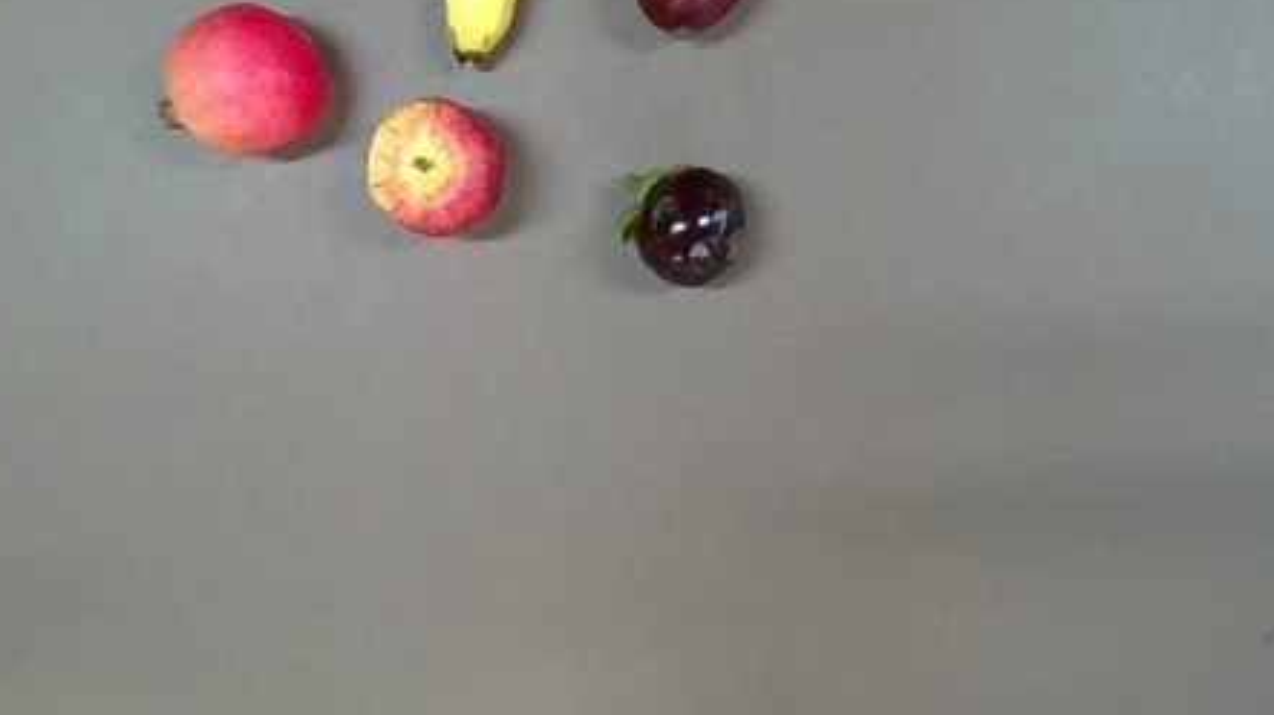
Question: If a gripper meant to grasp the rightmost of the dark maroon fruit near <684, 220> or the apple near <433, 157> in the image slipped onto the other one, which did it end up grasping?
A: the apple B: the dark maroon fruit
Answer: A

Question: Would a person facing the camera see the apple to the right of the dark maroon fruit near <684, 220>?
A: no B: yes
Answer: B

